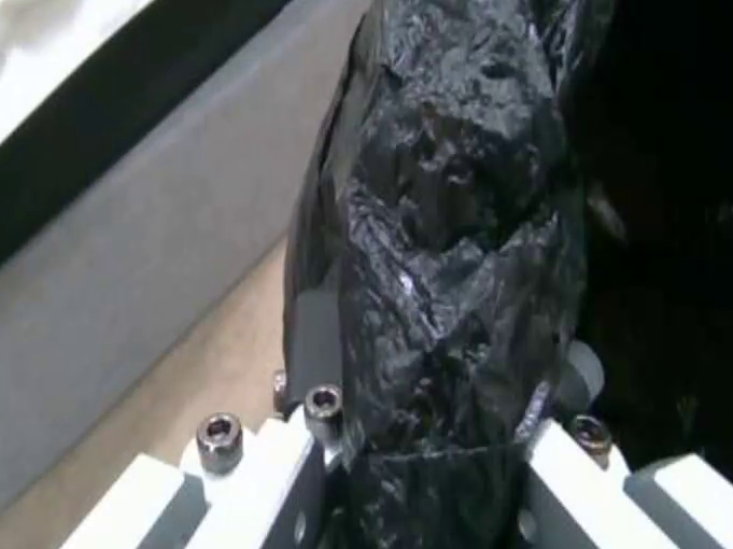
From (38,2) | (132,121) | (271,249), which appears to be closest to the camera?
(38,2)

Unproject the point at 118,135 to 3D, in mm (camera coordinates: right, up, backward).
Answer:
(-217, 92, -444)

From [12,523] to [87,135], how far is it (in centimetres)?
28.6

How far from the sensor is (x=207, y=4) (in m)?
0.491

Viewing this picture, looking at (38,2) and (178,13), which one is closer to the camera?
(38,2)

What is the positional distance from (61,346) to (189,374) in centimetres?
13.0

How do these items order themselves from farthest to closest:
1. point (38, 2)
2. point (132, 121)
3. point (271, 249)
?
point (271, 249), point (132, 121), point (38, 2)

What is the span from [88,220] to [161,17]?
0.486ft

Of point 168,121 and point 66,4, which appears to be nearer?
point 66,4

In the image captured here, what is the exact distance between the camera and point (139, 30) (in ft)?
1.414

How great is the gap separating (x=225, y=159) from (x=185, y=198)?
2.13 inches

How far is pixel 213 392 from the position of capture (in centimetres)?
53.1

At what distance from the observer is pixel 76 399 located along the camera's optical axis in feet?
1.605

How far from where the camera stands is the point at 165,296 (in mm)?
534

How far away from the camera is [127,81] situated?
43.5cm

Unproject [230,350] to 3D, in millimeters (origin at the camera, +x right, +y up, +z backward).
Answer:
(-147, -61, -559)

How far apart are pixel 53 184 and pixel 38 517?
0.794ft

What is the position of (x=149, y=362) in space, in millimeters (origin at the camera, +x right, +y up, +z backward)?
(-231, -70, -543)

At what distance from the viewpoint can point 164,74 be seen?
1.537 feet

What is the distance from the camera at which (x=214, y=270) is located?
577 mm

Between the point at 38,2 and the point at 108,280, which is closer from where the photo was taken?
the point at 38,2

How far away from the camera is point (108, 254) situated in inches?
18.35

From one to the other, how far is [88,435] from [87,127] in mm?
241
